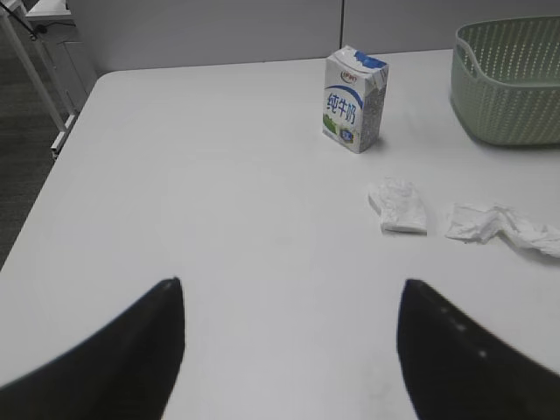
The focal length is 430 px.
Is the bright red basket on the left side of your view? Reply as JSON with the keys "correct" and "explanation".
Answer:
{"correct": false, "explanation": "The basket is grey-green, not bright red, and it is on the right side of the view."}
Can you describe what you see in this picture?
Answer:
Past the two dark, blurry gripper fingers at the bottom, I see a white table with a small blue-and-white carton, two crumpled white tissues or wipes, and a grey-green basket at the right edge.
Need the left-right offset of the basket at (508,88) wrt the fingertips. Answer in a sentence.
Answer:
Seen from the wrist camera, the basket at (508,88) is offset from the fingertips by 237 mm to the right.
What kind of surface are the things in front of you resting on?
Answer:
A plain white tabletop.
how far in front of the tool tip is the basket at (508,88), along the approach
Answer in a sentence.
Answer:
Only counting the approach direction, the basket at (508,88) is forward of the fingertip plane by 376 mm.
